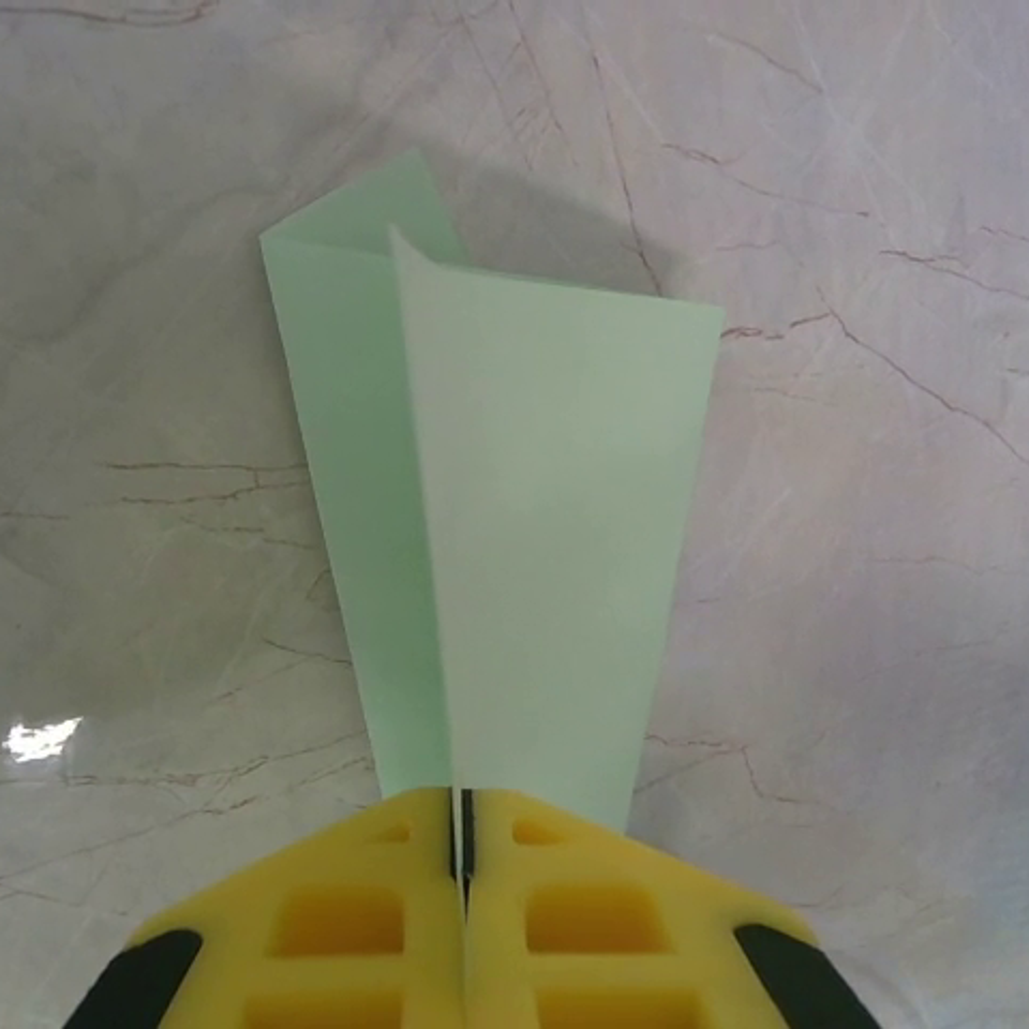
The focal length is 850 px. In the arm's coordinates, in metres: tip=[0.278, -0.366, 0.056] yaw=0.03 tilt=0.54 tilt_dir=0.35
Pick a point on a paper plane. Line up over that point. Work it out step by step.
Paper plane: at (513, 539)
Going straight down, the gripper lands at: (337, 696)
Error right in the image ≈ 0.027 m
Error up in the image ≈ 0.021 m
Image right, in the arm's axes = (cos(yaw), sin(yaw)) = (cos(0.03), sin(0.03)) = (1.000, 0.030)
Image up, in the arm's axes = (-sin(yaw), cos(yaw)) = (-0.030, 1.000)
Move = error right × image right + error up × image up = 0.027 × (1.000, 0.030) + 0.021 × (-0.030, 1.000) = (0.026, 0.022) m
Goal = tip + move = (0.278, -0.366) + (0.026, 0.022) = (0.304, -0.344) m
Length of the move = √(0.026² + 0.022²) = 0.034 m
Lined up already (within 0.02 m)? 0.034 ≥ 0.02, so no
